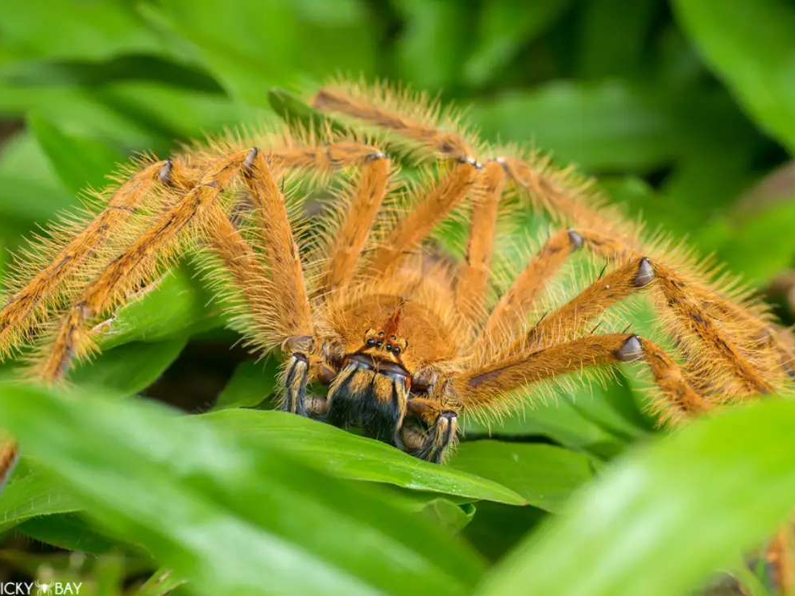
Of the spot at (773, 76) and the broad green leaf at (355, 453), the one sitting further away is the spot at (773, 76).
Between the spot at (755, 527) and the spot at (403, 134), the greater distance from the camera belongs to the spot at (403, 134).
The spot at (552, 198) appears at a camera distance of 8.5 in.
